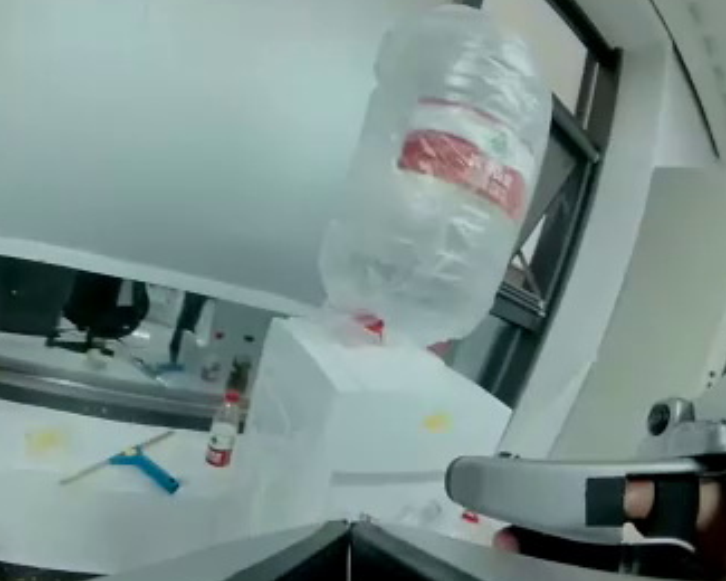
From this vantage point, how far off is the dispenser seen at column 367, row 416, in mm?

The dispenser seen at column 367, row 416 sits about 325 millimeters away.

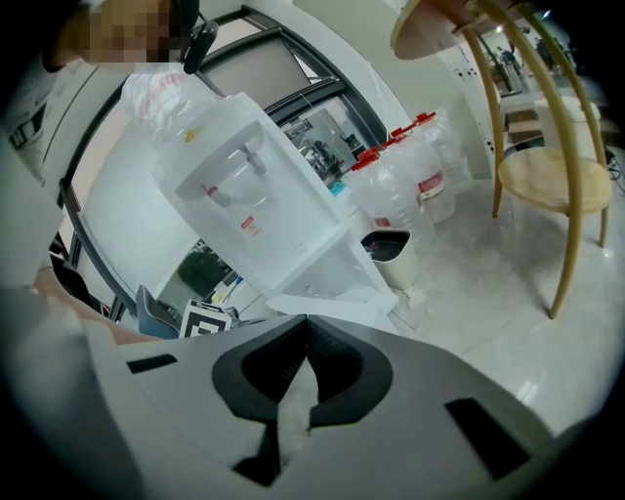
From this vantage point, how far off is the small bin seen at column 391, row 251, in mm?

The small bin seen at column 391, row 251 sits about 566 millimeters away.

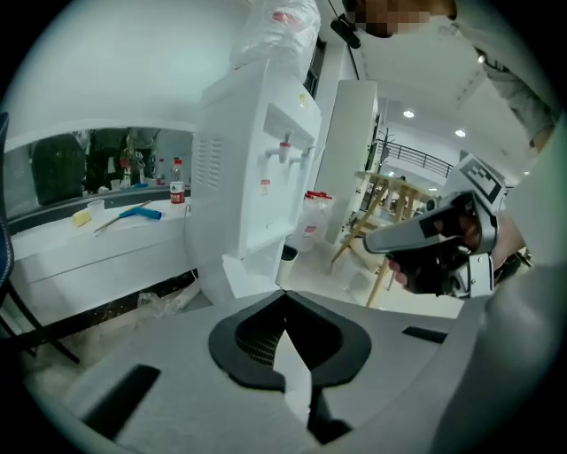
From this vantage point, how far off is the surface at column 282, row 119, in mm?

The surface at column 282, row 119 sits about 262 millimeters away.

